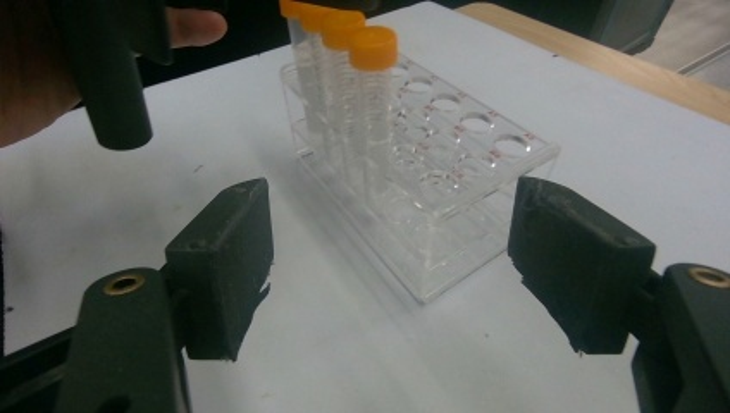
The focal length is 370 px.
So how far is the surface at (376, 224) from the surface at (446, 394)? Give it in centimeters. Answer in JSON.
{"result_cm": 10.1}

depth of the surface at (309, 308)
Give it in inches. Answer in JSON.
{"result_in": 8.0}

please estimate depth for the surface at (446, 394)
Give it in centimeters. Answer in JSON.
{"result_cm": 17.2}

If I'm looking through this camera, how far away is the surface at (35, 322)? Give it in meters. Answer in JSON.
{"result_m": 0.203}

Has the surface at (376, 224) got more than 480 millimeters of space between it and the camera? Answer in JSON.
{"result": false}

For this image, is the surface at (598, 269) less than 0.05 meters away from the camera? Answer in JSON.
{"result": false}

